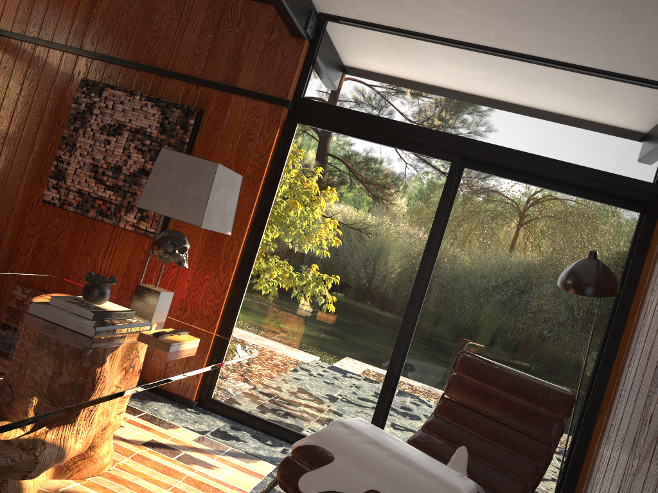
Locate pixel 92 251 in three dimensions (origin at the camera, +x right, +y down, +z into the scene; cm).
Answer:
(-155, 3, 372)

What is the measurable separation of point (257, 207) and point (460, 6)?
162 centimetres

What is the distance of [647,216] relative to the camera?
3057 mm

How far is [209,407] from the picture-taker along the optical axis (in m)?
3.52

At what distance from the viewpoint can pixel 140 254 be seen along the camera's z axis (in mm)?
3640

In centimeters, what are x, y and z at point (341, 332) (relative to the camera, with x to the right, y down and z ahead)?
(7, 51, 339)

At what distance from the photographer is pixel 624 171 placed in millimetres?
3118

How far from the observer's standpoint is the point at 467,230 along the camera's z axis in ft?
10.9

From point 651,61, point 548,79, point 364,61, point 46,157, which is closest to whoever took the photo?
point 651,61

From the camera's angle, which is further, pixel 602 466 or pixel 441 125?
pixel 441 125

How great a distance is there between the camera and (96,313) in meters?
2.00

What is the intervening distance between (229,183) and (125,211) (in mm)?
1412

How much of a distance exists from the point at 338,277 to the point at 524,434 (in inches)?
53.9

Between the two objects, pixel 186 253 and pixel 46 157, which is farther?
pixel 46 157

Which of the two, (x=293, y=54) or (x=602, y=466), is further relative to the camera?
(x=293, y=54)

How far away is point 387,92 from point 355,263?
1054 millimetres

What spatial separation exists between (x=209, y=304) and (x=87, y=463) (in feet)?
4.50

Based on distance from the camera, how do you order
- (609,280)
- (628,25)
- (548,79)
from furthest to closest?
(548,79), (628,25), (609,280)

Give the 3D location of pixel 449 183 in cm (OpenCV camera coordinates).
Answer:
(70, -37, 332)

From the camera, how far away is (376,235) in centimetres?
339

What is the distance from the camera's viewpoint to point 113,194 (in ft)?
12.0

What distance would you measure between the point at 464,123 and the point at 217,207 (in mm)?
1653

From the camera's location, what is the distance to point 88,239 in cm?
373
